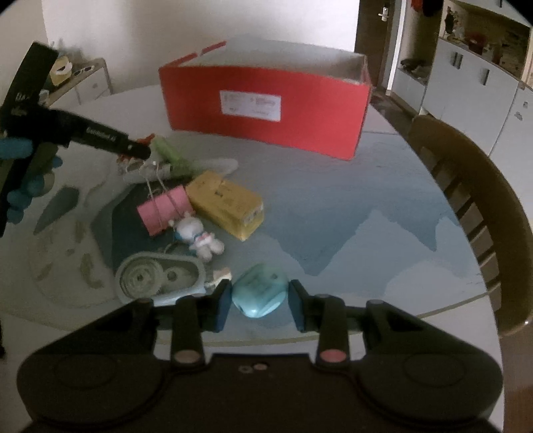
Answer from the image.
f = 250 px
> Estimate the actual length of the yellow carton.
0.075 meters
